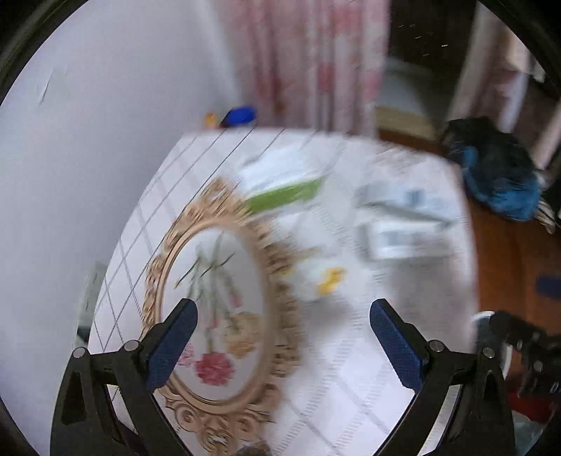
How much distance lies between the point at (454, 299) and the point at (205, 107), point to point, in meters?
Straight line: 1.104 m.
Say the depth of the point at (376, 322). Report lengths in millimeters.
99 mm or so.
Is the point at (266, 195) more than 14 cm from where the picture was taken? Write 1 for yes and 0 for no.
1
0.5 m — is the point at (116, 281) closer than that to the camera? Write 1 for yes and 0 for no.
1
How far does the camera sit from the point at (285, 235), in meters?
I'd estimate 0.264 m.
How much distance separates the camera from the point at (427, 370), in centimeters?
Its depth is about 5.1 cm.
